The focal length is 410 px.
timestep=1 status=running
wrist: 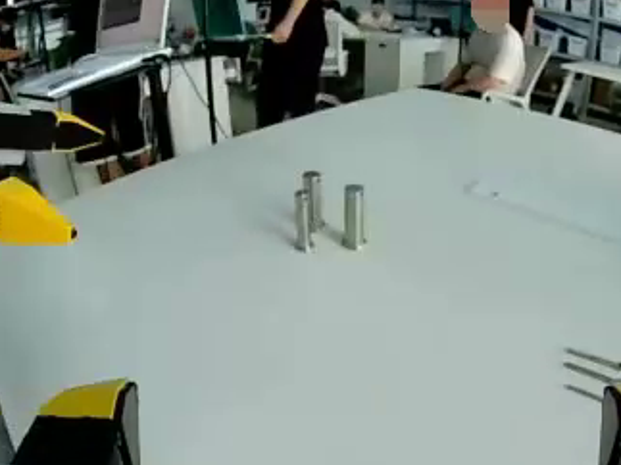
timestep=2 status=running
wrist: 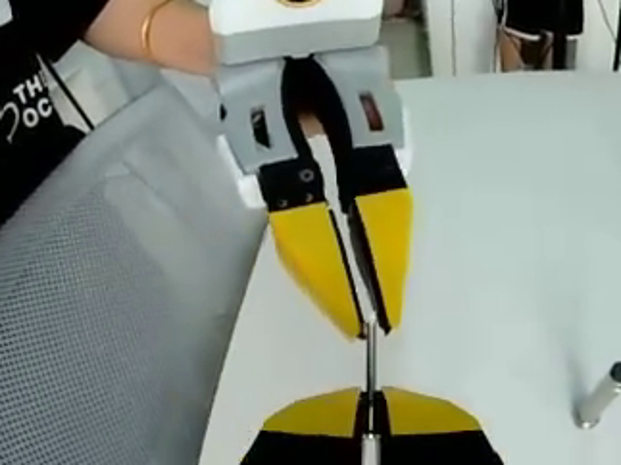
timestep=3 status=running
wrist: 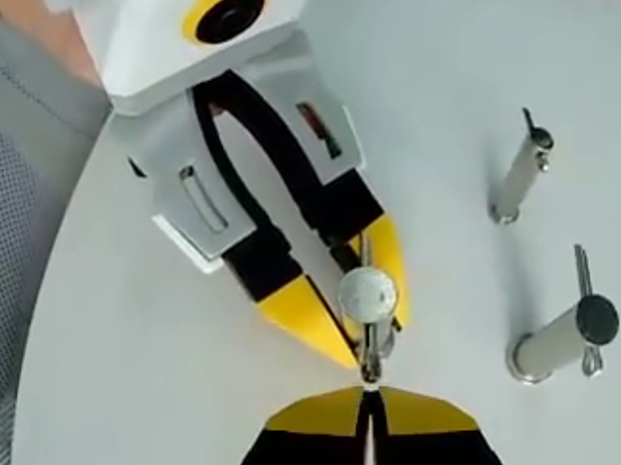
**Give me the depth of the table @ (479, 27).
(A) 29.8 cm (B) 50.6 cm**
A

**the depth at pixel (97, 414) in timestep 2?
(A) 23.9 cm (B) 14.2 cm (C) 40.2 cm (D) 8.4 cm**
A

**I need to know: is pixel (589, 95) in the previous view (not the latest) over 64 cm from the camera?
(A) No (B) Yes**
A

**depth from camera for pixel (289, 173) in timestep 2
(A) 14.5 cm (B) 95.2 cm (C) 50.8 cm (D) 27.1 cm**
A

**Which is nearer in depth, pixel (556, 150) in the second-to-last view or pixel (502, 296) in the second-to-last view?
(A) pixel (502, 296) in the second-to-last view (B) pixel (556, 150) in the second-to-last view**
A

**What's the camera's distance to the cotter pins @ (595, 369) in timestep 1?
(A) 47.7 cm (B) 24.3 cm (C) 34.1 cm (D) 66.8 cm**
B

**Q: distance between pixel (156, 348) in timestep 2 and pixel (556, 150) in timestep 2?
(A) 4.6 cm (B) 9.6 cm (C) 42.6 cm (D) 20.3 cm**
C

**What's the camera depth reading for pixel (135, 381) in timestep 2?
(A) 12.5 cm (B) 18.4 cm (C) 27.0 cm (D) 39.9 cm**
C

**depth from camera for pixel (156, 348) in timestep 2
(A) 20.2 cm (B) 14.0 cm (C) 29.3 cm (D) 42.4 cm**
C

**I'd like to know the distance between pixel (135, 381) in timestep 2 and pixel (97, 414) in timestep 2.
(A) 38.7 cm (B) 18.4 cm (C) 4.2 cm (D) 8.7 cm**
C

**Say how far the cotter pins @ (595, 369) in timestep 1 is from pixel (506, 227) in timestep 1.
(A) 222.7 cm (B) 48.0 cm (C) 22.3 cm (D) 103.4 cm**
C

